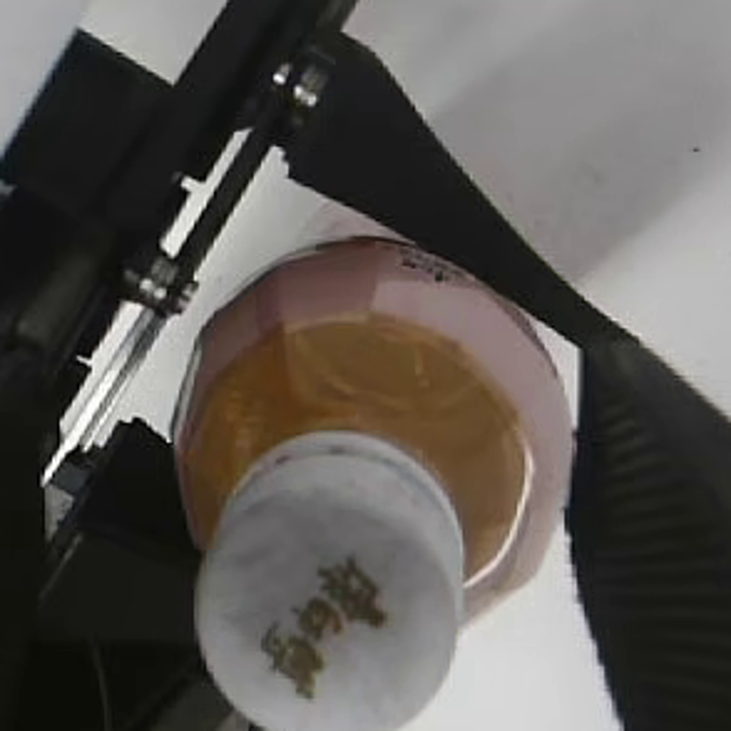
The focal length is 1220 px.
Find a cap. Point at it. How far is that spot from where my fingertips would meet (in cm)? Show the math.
Where the fingertips would meet: at (309, 441), depth ~ 12.1 cm
Cap: at (329, 602), depth ~ 13.3 cm
Ahead = object depth - fingertip depth = 13.3 - 12.1 = 1.2 cm
Right of the fingertips ~ 0.2 cm
Down from the fingertips ~ 2.0 cm
Distance = sqrt(ahead**2 + right**2 + down**2) = sqrt(1.2**2 + 0.2**2 + 2.0**2) = 2.3 cm
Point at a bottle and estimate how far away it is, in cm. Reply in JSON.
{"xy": [329, 530], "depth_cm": 13.3}
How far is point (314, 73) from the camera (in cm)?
19.4
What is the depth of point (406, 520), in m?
0.134
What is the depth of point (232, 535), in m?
0.136
